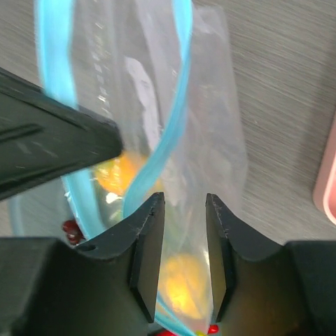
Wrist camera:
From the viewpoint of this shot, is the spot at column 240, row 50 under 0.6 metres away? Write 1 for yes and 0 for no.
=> 1
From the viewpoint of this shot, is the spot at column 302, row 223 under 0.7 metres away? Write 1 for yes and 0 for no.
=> 1
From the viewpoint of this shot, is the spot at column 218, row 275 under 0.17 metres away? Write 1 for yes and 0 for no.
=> 1
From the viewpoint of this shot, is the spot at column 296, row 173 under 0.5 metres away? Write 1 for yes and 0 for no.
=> 1
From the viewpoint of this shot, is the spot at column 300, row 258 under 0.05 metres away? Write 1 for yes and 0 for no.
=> 1
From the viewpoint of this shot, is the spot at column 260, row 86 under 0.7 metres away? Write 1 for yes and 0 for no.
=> 1
